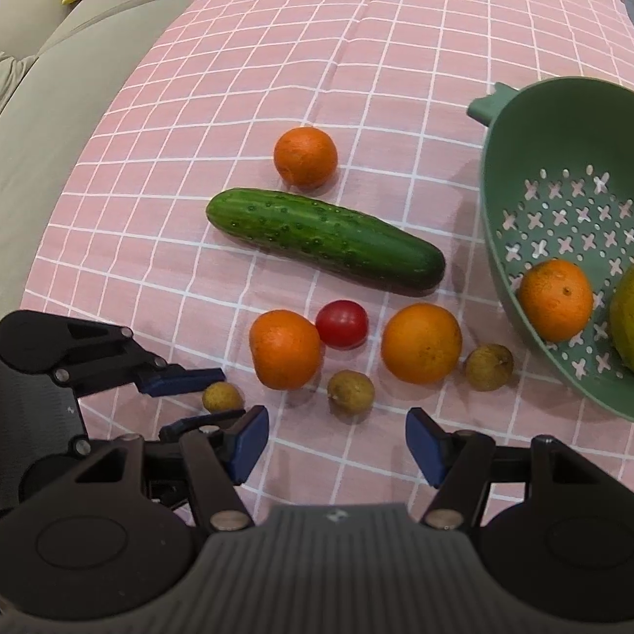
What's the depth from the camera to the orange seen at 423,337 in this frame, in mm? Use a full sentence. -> Measured from the camera, the orange seen at 423,337 is 177 millimeters away.
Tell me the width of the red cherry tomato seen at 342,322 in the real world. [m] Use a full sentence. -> The red cherry tomato seen at 342,322 is approximately 0.029 meters in width.
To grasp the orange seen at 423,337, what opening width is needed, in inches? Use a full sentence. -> The true width of the orange seen at 423,337 is 1.7 inches.
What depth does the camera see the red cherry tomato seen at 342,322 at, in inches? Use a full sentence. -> The range from the camera to the red cherry tomato seen at 342,322 is 7.9 inches.
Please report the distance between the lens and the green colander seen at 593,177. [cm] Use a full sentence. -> The camera sees the green colander seen at 593,177 at a depth of 19.8 centimeters.
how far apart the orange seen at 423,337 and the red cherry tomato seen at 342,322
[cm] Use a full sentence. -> The actual distance between the orange seen at 423,337 and the red cherry tomato seen at 342,322 is close to 4.7 centimeters.
